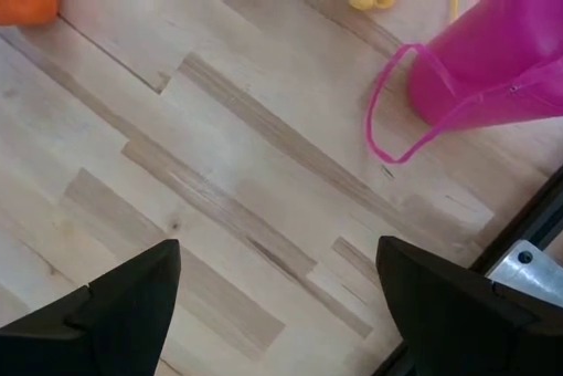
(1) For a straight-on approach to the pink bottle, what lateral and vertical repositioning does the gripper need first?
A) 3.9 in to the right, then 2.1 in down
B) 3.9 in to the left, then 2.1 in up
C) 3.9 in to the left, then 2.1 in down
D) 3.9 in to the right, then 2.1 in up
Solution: D
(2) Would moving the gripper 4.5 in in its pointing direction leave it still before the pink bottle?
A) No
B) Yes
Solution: A
